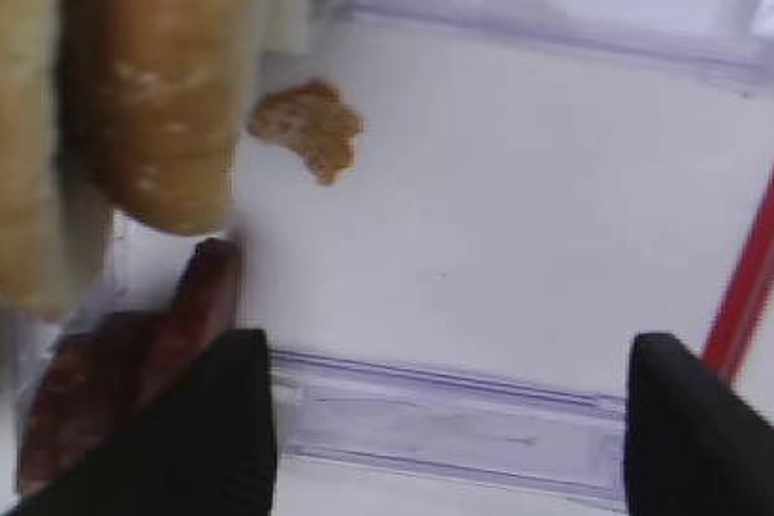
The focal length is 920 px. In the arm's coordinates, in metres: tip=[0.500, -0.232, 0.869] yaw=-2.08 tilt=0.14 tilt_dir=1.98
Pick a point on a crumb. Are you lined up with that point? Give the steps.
Crumb: at (306, 121)
Where the gripper would land: (487, 88)
Offset right in the image: about -0.042 m
Offset up in the image: about -0.010 m
Image right, in the arm's axes = (cos(yaw), sin(yaw)) = (cos(-2.08), sin(-2.08)) = (-0.487, -0.873)
Image up, in the arm's axes = (-sin(yaw), cos(yaw)) = (0.873, -0.487)
Move = offset right * image right + offset up * image up = -0.042 * (-0.487, -0.873) + (-0.010) * (0.873, -0.487) = (0.012, 0.042) m
New position = tip + move = (0.500, -0.232) + (0.012, 0.042) = (0.512, -0.190) m
Distance to move = sqrt(0.012^2 + 0.042^2) = 0.044 m
Lined up (within 0.02 m)? 0.044 >= 0.02, so no
